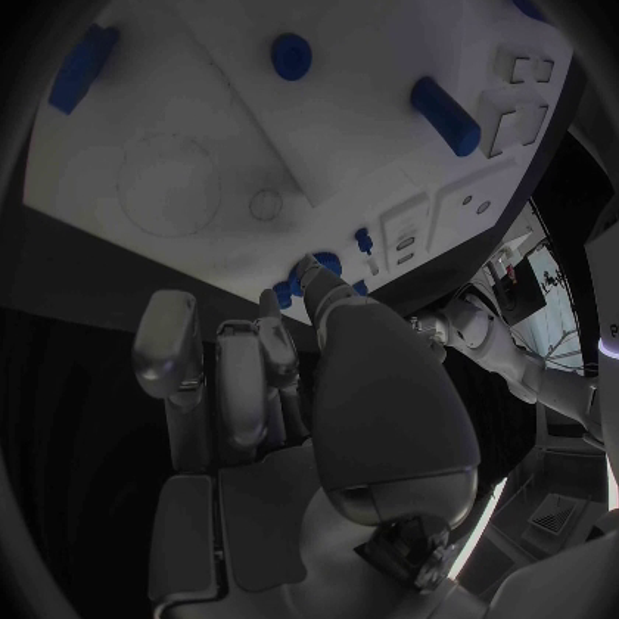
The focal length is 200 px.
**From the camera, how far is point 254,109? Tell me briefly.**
70 mm or so.

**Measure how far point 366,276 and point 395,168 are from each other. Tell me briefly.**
Looks like 149 mm.

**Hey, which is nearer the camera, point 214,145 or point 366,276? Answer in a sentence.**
Point 214,145 sits closer.

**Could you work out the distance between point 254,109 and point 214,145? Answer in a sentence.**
My estimate is 30 mm.

